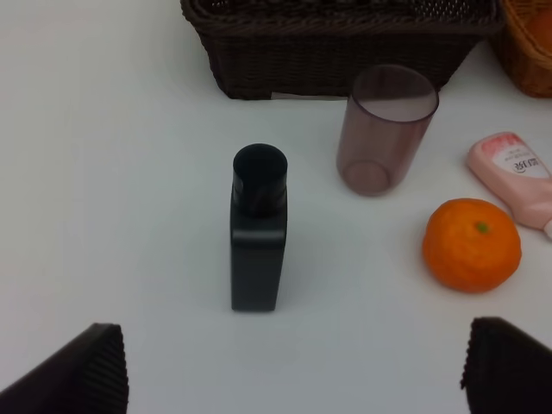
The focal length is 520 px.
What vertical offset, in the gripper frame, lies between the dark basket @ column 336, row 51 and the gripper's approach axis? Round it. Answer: 2 centimeters up.
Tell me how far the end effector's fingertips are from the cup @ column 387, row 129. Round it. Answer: Something like 29 centimeters.
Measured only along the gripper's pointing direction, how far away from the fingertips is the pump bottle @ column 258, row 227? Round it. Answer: Something like 17 centimeters.
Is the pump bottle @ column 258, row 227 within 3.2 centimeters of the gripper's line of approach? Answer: Nope
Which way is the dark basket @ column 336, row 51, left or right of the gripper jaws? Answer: right
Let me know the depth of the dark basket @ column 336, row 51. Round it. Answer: The camera is 48 centimeters from the dark basket @ column 336, row 51.
